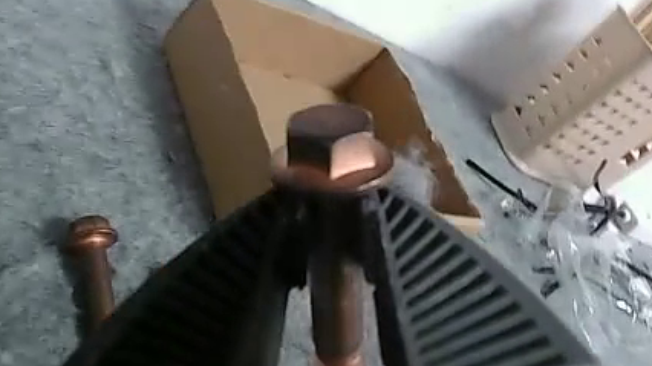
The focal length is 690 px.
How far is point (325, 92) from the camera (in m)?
0.485
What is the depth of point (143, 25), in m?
0.400
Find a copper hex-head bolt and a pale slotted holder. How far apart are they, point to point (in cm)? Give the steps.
Copper hex-head bolt: at (92, 235), depth ≈ 26.3 cm
Pale slotted holder: at (643, 80), depth ≈ 58.6 cm
Gap across the image ≈ 35.1 cm
Depth gap = 58.6 - 26.3 = 32.3 cm
Distance = √(gap across the image² + depth gap²) = √(35.1² + 32.3²) = 47.7 cm
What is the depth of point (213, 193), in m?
0.336
